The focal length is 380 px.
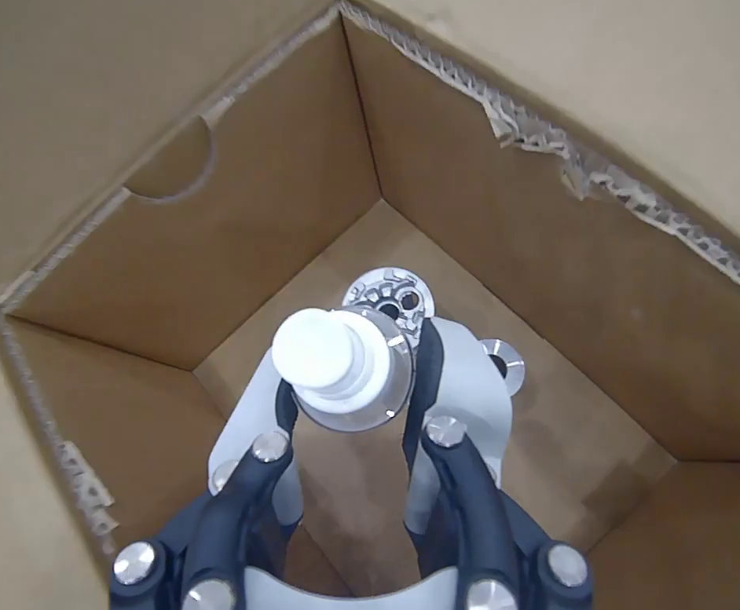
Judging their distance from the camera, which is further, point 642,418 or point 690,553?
point 642,418

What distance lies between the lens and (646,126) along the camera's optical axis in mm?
141

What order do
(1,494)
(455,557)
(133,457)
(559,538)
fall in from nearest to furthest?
(455,557) → (1,494) → (133,457) → (559,538)

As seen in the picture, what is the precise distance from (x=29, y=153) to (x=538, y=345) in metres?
0.31

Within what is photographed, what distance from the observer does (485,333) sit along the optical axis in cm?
28.8

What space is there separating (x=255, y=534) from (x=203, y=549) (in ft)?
0.04

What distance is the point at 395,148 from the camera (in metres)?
0.26

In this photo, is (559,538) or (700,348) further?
(559,538)

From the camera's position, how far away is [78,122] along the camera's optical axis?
0.550 feet

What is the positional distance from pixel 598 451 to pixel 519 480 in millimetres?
57

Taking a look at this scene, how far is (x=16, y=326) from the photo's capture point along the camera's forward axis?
184mm

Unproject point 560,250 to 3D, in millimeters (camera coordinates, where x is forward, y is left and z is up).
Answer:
(191, -96, 26)

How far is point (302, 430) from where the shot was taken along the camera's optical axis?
28.6 cm

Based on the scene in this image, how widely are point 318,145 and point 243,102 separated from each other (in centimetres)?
6.0

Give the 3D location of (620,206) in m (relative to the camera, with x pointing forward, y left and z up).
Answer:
(0.141, -0.094, 0.036)

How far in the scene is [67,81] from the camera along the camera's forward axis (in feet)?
0.52

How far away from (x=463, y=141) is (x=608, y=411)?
204 millimetres

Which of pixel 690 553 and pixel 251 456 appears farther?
pixel 690 553

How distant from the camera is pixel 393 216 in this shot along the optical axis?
0.34m

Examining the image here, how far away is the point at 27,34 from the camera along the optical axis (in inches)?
5.71

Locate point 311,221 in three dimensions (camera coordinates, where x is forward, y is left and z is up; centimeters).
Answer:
(29.9, 4.6, 6.1)

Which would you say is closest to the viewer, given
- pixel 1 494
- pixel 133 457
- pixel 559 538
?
pixel 1 494

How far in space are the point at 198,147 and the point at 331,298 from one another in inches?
6.02
